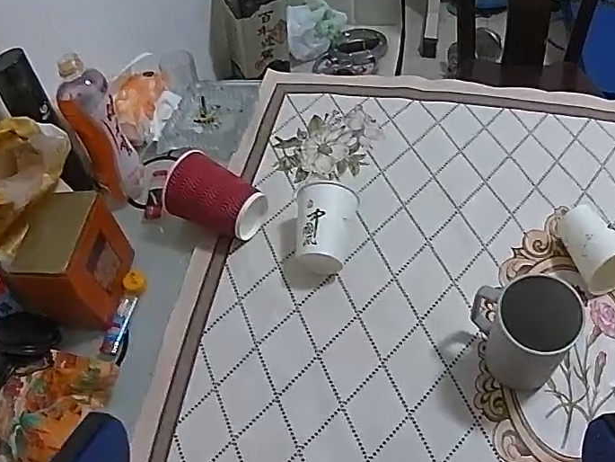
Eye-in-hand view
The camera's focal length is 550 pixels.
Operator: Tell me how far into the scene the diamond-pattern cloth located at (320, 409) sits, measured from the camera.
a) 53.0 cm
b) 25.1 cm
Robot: a
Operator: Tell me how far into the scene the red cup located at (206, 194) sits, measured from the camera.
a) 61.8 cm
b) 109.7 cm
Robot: a
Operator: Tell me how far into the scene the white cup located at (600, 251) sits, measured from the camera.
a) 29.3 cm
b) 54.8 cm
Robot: b
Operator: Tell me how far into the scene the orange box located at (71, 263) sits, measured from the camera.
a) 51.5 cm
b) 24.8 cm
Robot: a
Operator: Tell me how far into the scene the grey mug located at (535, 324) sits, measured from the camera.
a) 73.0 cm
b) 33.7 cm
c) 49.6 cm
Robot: c
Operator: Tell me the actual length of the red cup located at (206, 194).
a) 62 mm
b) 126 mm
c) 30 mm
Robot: b
